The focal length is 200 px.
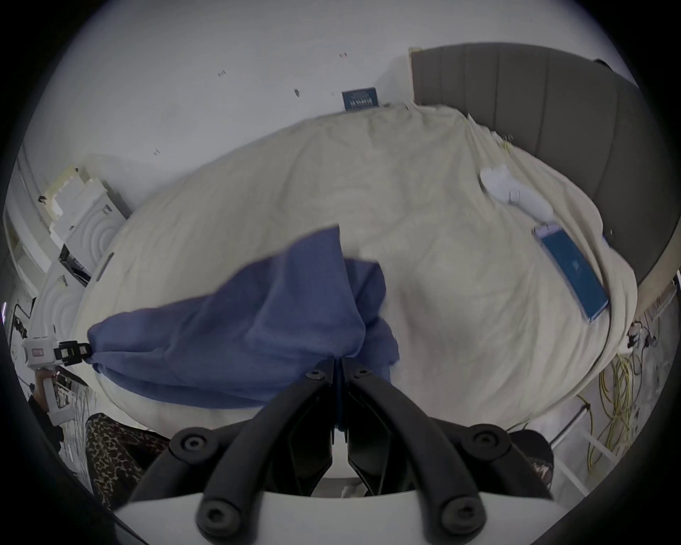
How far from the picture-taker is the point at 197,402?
155mm

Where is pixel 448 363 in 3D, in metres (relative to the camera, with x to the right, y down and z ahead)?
(0.093, 0.078, 0.147)

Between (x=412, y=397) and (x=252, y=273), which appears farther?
(x=252, y=273)

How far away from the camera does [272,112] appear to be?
80.8cm

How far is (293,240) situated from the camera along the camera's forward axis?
26.9 centimetres

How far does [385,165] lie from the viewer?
0.329 m

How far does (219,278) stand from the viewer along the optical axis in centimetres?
26.3

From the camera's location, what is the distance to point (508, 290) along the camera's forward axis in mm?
162

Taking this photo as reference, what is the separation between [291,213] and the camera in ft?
1.011

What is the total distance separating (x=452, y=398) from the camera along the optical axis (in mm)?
131

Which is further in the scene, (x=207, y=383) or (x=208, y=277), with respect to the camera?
(x=208, y=277)

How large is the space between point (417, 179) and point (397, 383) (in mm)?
289

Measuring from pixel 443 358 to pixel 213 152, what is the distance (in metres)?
1.387

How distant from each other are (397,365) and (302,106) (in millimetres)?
1179

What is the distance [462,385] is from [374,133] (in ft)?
1.807

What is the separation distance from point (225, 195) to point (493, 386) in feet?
1.944

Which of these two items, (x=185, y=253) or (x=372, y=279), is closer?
(x=372, y=279)

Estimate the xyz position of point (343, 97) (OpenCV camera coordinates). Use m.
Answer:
(0.011, -0.912, 0.787)

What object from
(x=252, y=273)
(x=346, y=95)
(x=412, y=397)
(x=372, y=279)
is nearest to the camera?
(x=412, y=397)

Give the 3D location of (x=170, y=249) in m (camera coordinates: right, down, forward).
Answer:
(-0.392, -0.054, 0.353)

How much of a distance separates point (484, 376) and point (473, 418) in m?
0.038

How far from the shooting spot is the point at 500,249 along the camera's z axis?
18.8 centimetres

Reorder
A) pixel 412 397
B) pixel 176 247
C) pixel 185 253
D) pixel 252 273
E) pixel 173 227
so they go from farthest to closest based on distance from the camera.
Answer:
pixel 173 227 > pixel 176 247 > pixel 185 253 > pixel 252 273 > pixel 412 397
